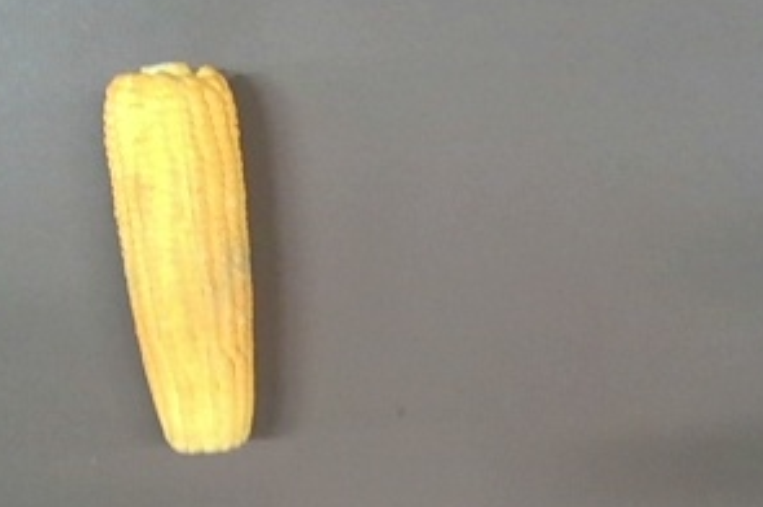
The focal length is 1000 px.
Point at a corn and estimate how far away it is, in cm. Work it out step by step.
Pixel: (169, 115)
Endpoints: (165, 65), (201, 451)
Span in the image = sqrt((201 - 165)^2 + (451 - 65)^2) = 388 px
True span ≈ 15.3 cm
Distance = focal length * true span / span in the image = 1000 * 15.3 / 388 = 39.4 cm
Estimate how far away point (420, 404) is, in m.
0.438
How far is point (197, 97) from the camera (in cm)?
37.2
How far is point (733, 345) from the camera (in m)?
0.416
